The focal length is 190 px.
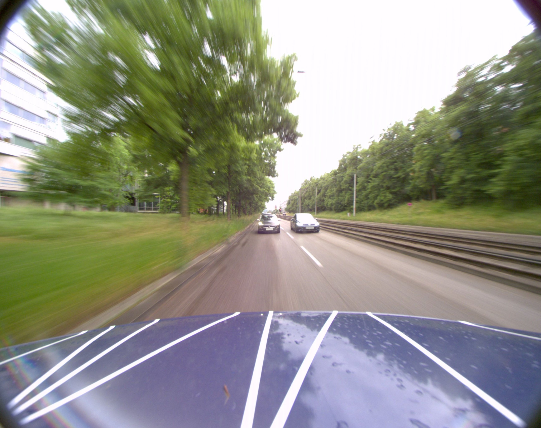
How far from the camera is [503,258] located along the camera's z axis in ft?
22.1

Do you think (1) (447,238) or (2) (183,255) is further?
(1) (447,238)

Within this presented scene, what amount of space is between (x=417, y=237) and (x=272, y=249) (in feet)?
31.5

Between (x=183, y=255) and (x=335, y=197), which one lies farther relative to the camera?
(x=335, y=197)

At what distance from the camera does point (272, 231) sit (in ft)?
45.6

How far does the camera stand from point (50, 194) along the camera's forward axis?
42.3 feet

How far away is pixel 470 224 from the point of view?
59.6ft

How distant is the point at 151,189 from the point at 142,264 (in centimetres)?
1897

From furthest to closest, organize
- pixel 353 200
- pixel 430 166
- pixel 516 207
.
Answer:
pixel 353 200, pixel 430 166, pixel 516 207

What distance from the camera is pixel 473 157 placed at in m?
19.8

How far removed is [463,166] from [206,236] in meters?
27.7

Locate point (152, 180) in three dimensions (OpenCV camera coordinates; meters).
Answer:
(-12.71, -3.77, 20.31)

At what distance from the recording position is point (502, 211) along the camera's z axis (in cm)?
1752

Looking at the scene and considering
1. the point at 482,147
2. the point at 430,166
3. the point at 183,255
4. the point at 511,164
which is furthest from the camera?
the point at 430,166

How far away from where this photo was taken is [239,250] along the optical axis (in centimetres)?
850

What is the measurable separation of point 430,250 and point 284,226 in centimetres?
1499

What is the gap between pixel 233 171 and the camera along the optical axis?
1828 centimetres

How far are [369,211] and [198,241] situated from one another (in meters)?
39.4

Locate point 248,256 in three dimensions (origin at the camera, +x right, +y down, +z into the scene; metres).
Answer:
(-0.91, 1.58, 7.37)

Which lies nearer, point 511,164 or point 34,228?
point 34,228

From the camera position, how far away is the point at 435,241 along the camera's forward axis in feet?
34.7

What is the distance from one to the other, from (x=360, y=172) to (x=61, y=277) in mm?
53746

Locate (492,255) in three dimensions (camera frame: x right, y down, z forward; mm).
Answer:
(8304, 1467, 7156)
